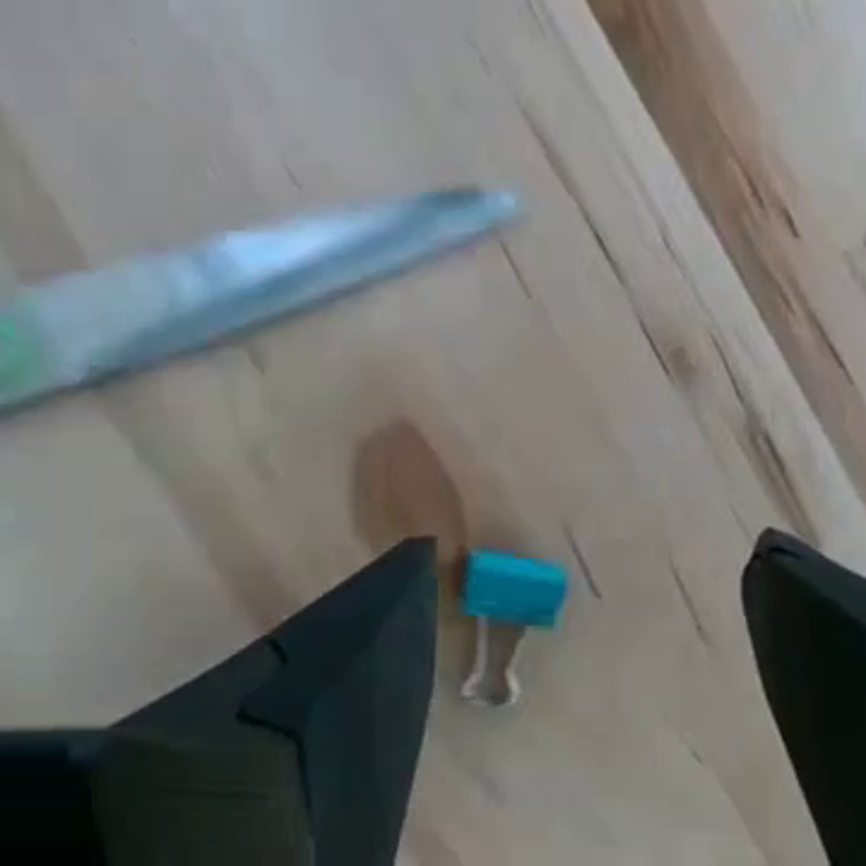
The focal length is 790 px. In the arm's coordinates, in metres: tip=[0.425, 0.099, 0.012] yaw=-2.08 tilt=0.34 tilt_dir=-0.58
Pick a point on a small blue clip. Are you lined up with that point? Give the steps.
Small blue clip: pixel (515, 590)
Spot straight below the gripper: (593, 548)
Gap right in the image ≈ -0.013 m
Gap up in the image ≈ -0.006 m
Image right, in the arm's axes = (cos(yaw), sin(yaw)) = (cos(-2.08), sin(-2.08)) = (-0.487, -0.873)
Image up, in the arm's axes = (-sin(yaw), cos(yaw)) = (0.873, -0.487)
Move = gap right × image right + gap up × image up = -0.013 × (-0.487, -0.873) + (-0.006) × (0.873, -0.487) = (0.001, 0.014) m
Target = tip + move = (0.425, 0.099) + (0.001, 0.014) = (0.426, 0.113) m
Length of the move = √(0.001² + 0.014²) = 0.014 m
Lined up (within 0.02 m)? 0.014 < 0.02, so yes
